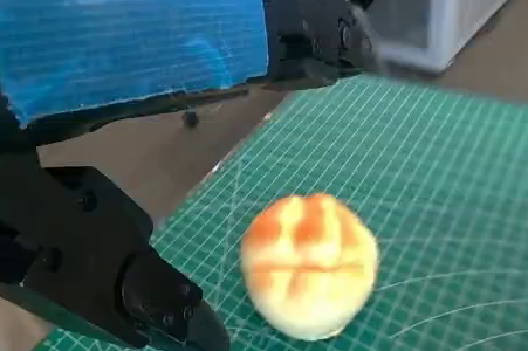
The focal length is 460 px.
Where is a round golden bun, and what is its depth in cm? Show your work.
Location: (309, 263)
Endpoints: (258, 214), (357, 313)
Span in pixels = sqrt((357 - 258)**2 + (313 - 214)**2) = 140 px
Real span ~ 7.6 cm
Depth = focal length * real span / span in pixels = 460 * 7.6 / 140 = 25.0 cm
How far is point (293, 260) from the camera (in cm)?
23.6
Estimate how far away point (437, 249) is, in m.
0.278
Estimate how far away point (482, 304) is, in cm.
24.6
